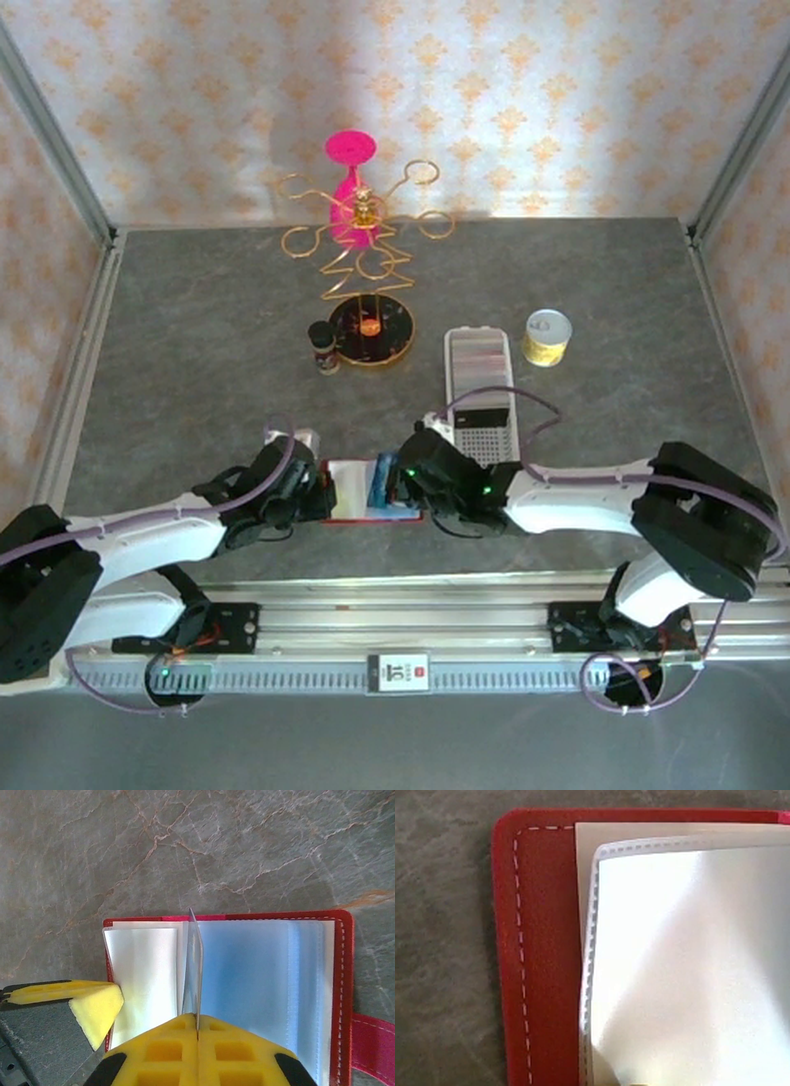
distance camera the red card holder near (544,957)
90 millimetres
distance camera the point at (425,866)
86 millimetres
distance camera the point at (586,808)
97 millimetres
